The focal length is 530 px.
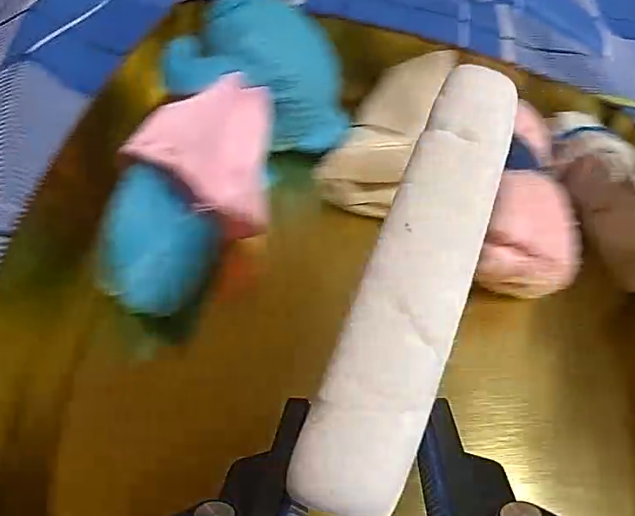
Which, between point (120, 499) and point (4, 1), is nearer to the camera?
point (120, 499)

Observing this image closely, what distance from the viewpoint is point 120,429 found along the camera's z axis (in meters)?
0.168

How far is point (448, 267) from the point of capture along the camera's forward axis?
100 millimetres

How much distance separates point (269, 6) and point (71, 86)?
12.7cm

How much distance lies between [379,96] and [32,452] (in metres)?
0.222

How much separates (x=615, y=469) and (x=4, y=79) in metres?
0.376

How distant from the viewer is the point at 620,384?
0.215m

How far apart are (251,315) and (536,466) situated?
12.8 centimetres

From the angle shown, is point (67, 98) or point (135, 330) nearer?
point (135, 330)

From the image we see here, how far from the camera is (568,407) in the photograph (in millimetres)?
203

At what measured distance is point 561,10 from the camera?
1.739 ft

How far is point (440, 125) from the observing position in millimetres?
117

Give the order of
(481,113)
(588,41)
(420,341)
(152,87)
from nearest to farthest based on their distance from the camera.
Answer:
(420,341)
(481,113)
(152,87)
(588,41)

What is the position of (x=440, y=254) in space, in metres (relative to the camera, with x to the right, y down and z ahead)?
(0.024, -0.001, 0.101)

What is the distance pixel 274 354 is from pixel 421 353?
0.110 meters

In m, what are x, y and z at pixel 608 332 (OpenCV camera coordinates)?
(0.143, 0.036, 0.232)

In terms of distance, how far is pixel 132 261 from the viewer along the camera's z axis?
0.581 ft

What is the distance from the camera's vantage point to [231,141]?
19.9 centimetres

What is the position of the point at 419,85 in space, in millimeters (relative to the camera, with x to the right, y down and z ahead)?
(51, -89, 257)

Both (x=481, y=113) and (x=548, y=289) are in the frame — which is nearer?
(x=481, y=113)

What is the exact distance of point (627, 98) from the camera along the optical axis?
0.375m

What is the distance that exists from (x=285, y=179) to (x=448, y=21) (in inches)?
9.92

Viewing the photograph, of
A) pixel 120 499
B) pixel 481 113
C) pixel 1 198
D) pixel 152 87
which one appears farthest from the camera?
pixel 152 87
